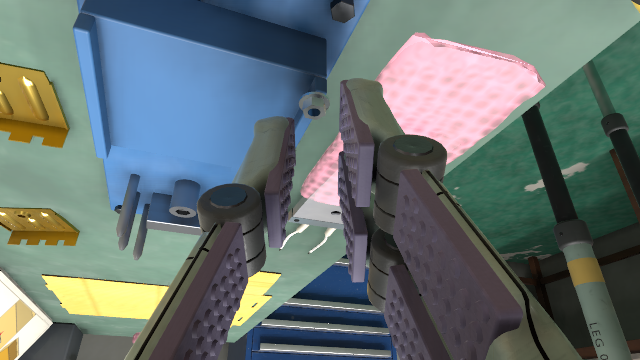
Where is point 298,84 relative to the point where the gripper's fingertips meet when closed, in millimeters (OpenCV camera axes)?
(-8, -33, 31)

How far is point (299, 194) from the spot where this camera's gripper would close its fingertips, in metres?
0.18

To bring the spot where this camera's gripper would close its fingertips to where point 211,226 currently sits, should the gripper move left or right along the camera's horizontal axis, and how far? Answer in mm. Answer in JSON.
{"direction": "left", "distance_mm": 23}

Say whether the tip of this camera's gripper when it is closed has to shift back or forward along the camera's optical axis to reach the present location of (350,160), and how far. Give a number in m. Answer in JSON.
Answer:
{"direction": "back", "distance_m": 0.023}

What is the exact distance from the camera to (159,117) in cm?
17.9

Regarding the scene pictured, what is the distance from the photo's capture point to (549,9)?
0.17m

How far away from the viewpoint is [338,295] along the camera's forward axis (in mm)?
1865

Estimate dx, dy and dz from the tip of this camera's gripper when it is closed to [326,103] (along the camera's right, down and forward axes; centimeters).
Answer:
(0.3, -2.4, 2.7)

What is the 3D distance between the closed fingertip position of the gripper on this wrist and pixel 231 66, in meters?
0.05

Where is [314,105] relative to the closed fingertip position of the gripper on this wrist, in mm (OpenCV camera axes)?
(-1, -23, 22)

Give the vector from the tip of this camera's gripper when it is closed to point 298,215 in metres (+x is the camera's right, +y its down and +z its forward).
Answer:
(-0.016, 0.033, 0.187)

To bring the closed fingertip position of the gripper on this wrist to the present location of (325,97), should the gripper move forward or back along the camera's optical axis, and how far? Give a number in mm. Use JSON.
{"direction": "forward", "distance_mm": 24}

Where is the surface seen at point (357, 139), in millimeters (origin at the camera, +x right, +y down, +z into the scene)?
(9, -9, 96)

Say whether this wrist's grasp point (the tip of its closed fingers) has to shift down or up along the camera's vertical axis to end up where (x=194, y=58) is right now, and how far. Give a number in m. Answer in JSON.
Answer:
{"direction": "up", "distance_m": 0.039}

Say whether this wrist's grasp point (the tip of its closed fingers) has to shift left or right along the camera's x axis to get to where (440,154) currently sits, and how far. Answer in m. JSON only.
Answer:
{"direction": "right", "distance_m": 0.026}

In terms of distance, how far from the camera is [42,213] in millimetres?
332

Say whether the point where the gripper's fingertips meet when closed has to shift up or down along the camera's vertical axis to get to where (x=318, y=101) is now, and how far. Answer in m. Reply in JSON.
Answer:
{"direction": "up", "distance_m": 0.024}
